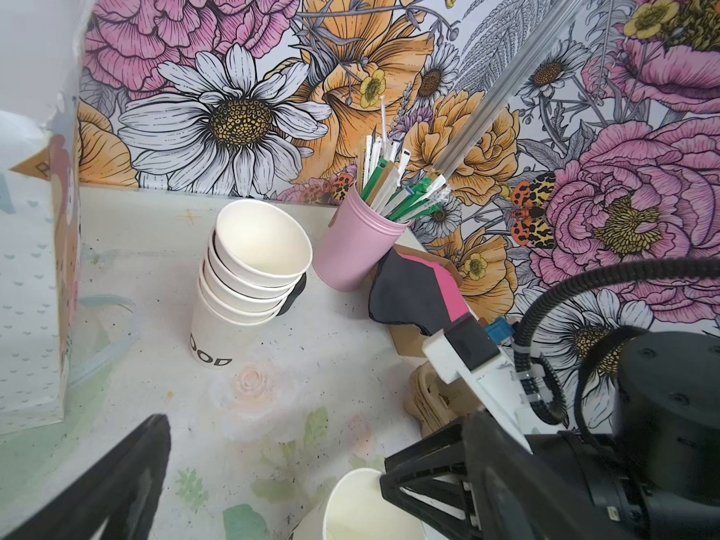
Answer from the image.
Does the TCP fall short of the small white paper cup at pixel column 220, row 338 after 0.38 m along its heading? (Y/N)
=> N
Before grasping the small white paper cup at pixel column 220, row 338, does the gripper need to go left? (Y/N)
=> Y
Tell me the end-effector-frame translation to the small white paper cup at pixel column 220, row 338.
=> left 0.100 m, down 0.113 m, forward 0.175 m
